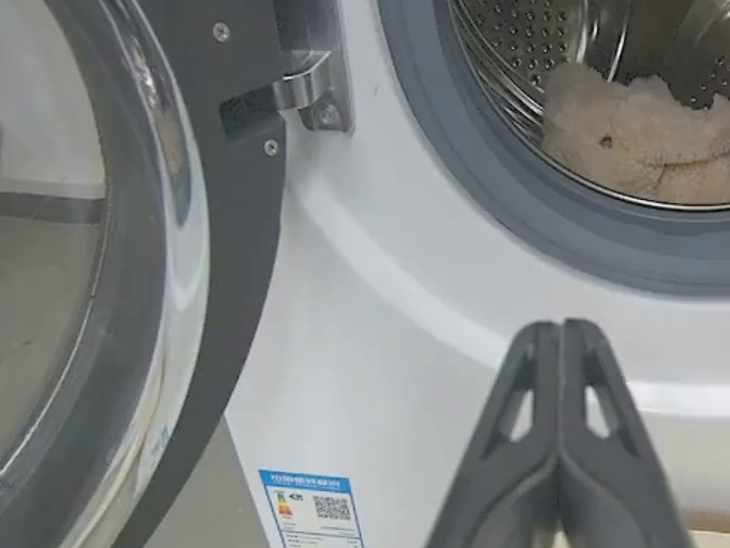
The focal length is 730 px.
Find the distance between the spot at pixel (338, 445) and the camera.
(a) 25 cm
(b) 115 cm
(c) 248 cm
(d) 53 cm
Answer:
d
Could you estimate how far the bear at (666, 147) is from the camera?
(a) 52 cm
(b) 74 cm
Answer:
a
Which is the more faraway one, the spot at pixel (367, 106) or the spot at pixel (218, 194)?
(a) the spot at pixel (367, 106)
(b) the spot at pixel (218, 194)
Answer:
a
